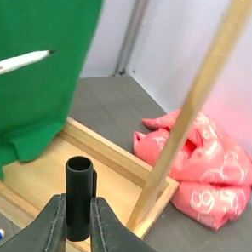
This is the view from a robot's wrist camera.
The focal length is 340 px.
* **true width of the black pen cap at pixel (79, 175):** 1.0 cm
